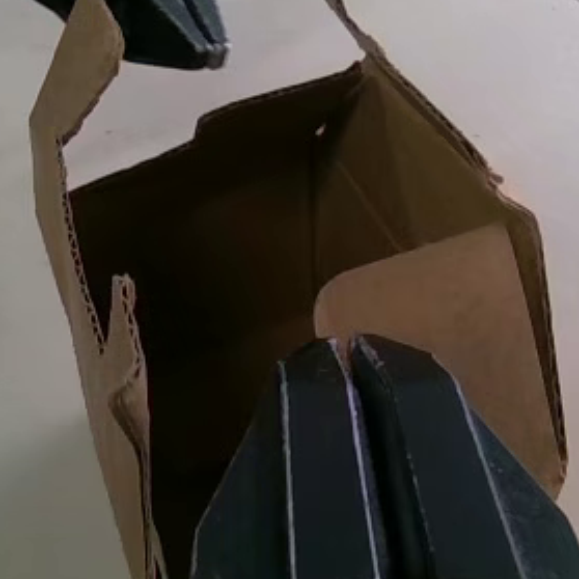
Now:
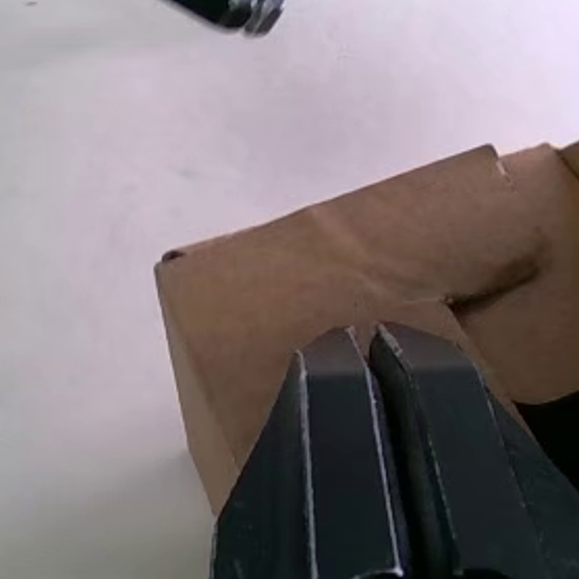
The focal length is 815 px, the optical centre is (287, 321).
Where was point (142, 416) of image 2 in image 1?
[27, 434]
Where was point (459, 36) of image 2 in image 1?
hidden
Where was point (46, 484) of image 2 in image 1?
out of view
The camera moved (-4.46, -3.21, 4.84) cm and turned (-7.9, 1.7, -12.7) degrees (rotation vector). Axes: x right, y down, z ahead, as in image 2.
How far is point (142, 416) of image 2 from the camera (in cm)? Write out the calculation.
Same point in image 1: (27, 434)
Lens distortion: small
Without the rotation = (27, 434) rotated by (7.9, -1.7, 12.7) degrees = (-5, 260)
Disparity in y = 260 - 416 = -156 px
Pixels from centre = 260 - 321 = -61 px
Depth = (focal length * move down - pixels from centre * move ahead) / disparity = (815 * (-3.21) - (-61) * 4.84) / (-156) = (-2616.15 - (-295.24)) / (-156) = -2320.91 / (-156) = 14.9 cm
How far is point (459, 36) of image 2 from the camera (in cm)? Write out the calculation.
Same point in image 1: hidden, so can't triangulate
Estimated depth ≈ 21.2 cm
